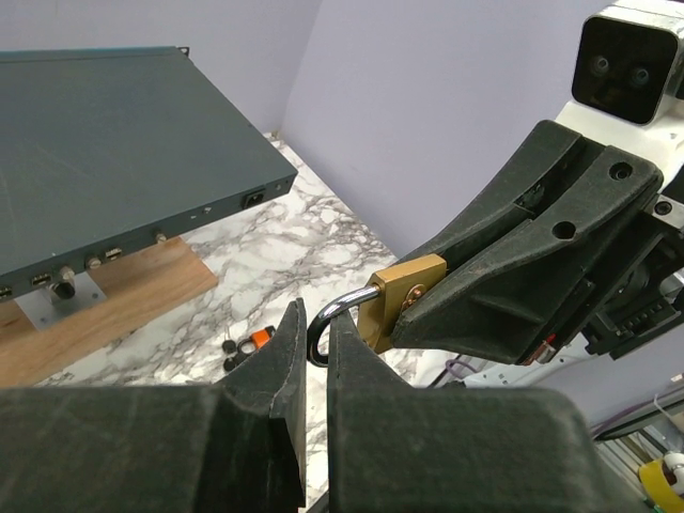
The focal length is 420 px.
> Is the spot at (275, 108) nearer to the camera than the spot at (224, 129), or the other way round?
The spot at (224, 129) is in front.
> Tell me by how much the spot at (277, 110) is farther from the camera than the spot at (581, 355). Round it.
58 cm more distance.
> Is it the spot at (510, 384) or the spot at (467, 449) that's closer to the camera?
The nearer one is the spot at (467, 449).
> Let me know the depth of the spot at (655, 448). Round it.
Depth: 92 cm.
